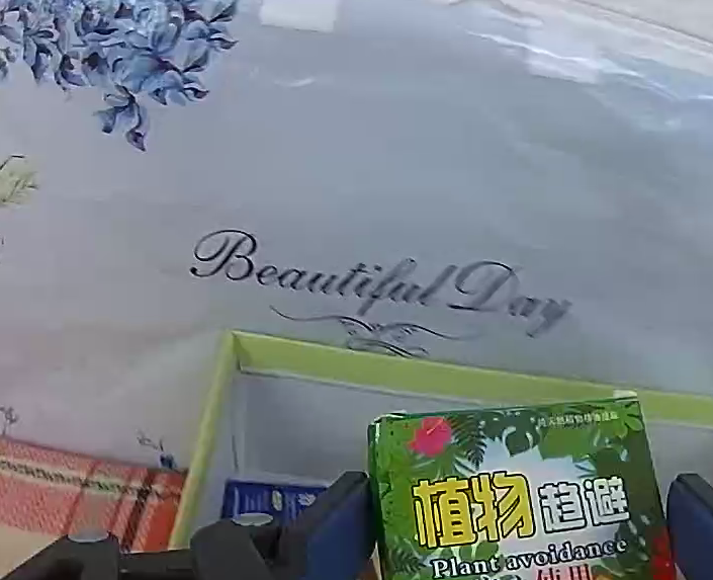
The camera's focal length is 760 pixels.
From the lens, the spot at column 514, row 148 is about 30.6cm away.
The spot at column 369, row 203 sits 32.1cm from the camera.
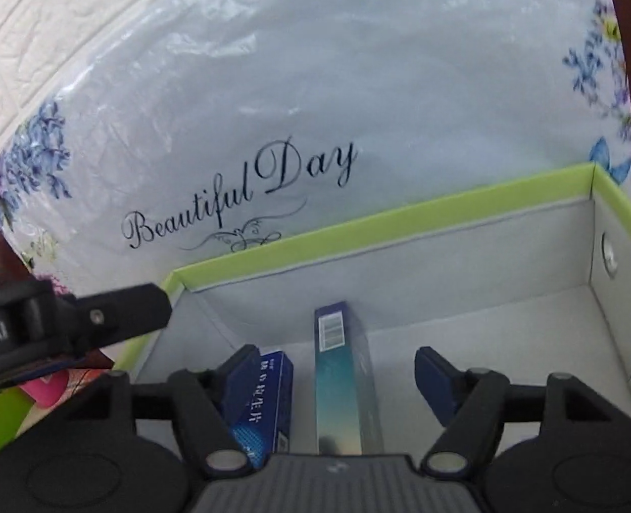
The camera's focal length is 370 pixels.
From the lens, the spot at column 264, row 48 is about 16.1cm away.
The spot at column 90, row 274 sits 27.9cm from the camera.
